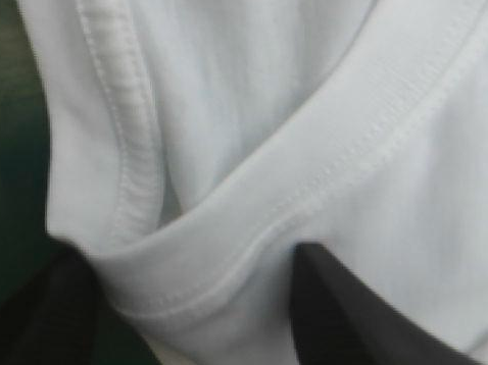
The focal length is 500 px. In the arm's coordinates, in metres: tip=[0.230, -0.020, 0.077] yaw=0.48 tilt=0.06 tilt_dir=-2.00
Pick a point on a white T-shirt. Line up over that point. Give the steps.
White T-shirt: at (263, 89)
Spot straight below the gripper: (199, 278)
Gap right in the picture ≈ 0.015 m
Gap up in the picture ≈ 0.044 m
Picture right, in the arm's axes = (cos(yaw), sin(yaw)) = (cos(0.48), sin(0.48)) = (0.887, 0.462)
Picture up, in the arm's axes = (-sin(yaw), cos(yaw)) = (-0.462, 0.887)
Move = gap right · picture right + gap up · picture up = 0.015 · (0.887, 0.462) + 0.044 · (-0.462, 0.887) = (-0.007, 0.046) m
Goal = tip + move = (0.230, -0.020) + (-0.007, 0.046) = (0.223, 0.026) m
Length of the move = √((-0.007)² + 0.046²) = 0.047 m
Lined up before moving (within 0.02 m)? 0.047 ≥ 0.02, so no
